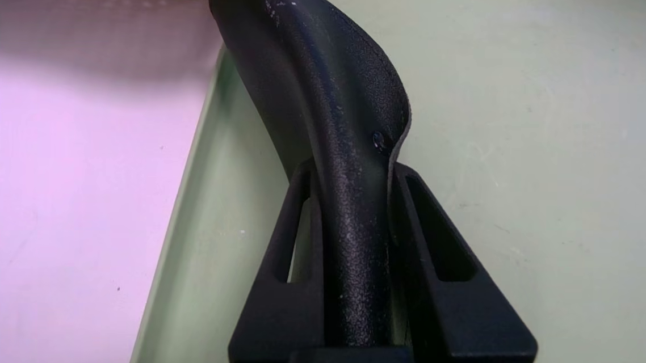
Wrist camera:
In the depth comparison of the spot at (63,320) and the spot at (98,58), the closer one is the spot at (63,320).
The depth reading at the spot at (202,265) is 169 millimetres.
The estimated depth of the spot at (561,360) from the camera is 145 millimetres.
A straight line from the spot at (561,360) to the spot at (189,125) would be 202 millimetres long.
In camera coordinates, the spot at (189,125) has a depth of 194 millimetres.
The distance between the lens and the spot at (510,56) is 187 millimetres.
